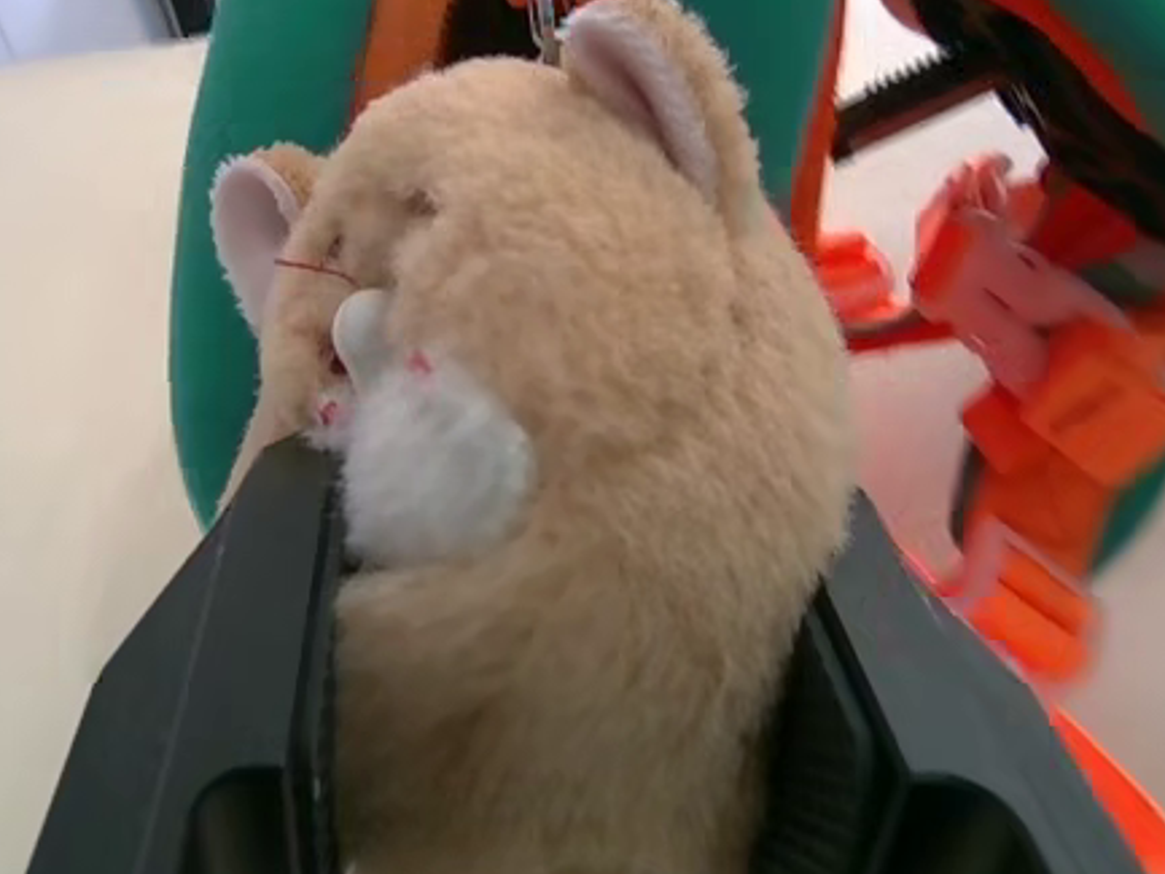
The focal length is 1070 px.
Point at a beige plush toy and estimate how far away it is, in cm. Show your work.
Position in the image: (585, 463)
Endpoints: (353, 568), (847, 400)
Size in the image = sqrt((847 - 353)**2 + (568 - 400)**2) = 522 px
Real size ~ 3.5 cm
Depth = focal length * real size / size in the image = 1070 * 3.5 / 522 = 7.2 cm
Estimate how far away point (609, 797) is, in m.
0.067
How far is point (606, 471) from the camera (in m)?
0.066
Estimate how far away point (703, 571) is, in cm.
6.5
